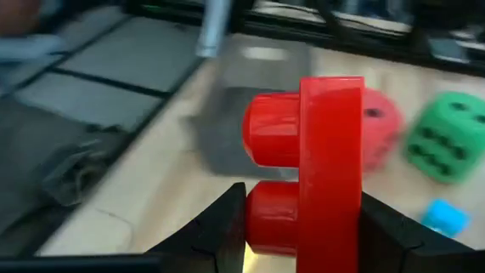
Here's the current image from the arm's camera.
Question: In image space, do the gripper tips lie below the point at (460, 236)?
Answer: no

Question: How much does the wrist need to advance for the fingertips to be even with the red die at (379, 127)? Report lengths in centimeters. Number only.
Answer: 17.8

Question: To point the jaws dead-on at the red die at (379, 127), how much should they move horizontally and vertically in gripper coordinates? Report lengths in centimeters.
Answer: right: 10.1, down: 2.2

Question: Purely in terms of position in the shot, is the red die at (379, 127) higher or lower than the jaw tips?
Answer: higher

